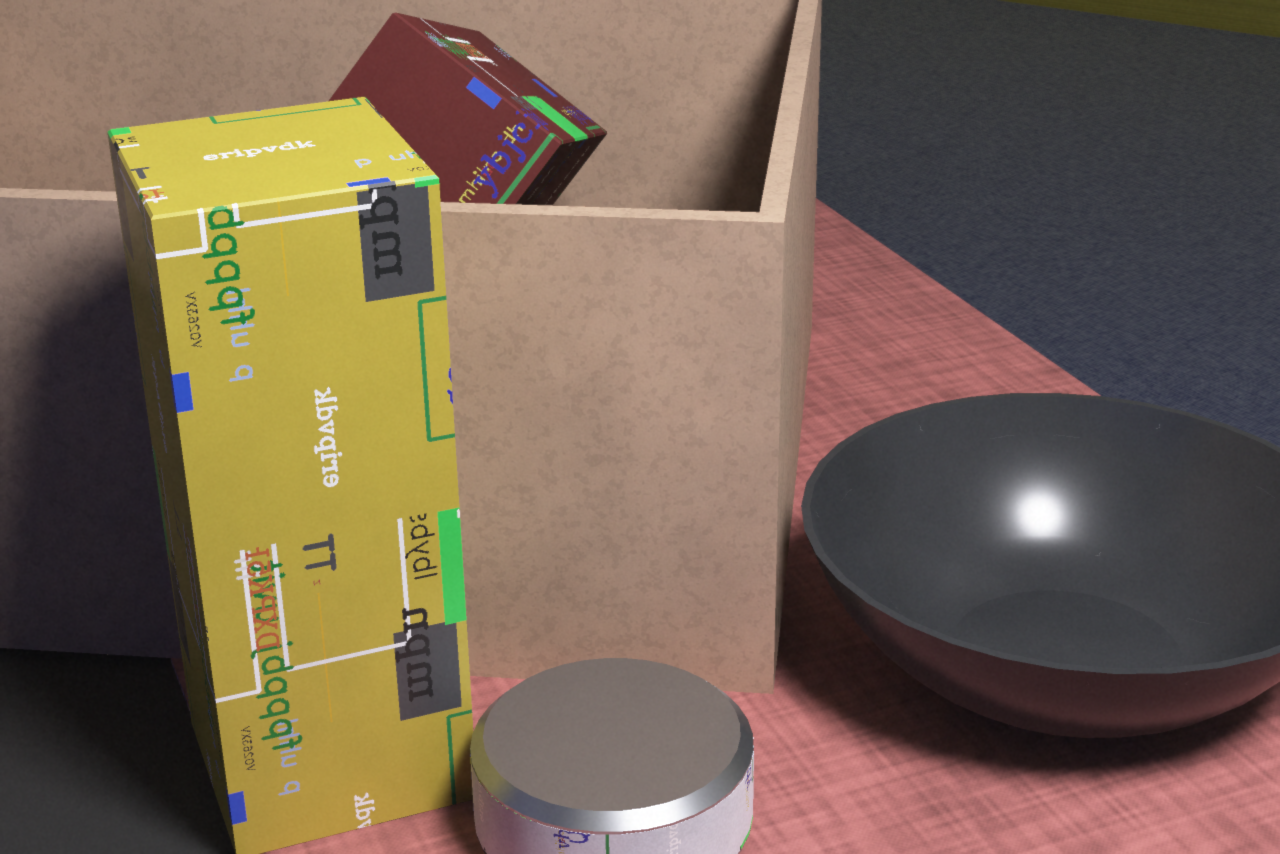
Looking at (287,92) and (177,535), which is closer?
(177,535)

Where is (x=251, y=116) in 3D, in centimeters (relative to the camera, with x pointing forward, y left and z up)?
(56.5, 11.2, 9.0)

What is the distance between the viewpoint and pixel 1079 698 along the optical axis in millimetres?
582

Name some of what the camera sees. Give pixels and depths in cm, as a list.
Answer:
- bowl (1059, 558): 72.1 cm

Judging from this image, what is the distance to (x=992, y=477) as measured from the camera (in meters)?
0.73

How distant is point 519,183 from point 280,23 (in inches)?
10.87

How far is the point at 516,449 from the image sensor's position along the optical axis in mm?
631

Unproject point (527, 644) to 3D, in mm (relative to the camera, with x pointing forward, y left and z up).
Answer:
(665, 38, -74)

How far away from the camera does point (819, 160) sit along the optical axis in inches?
120.45

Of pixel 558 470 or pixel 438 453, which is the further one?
pixel 558 470

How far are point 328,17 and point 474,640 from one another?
0.34 metres

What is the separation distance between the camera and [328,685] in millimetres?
574

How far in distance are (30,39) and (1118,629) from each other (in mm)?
554

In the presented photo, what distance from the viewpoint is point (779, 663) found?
2.227ft

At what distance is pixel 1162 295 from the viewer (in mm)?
2575

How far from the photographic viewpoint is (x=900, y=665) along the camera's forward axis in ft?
2.06

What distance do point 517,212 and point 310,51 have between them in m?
0.33

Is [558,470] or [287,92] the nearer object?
[558,470]
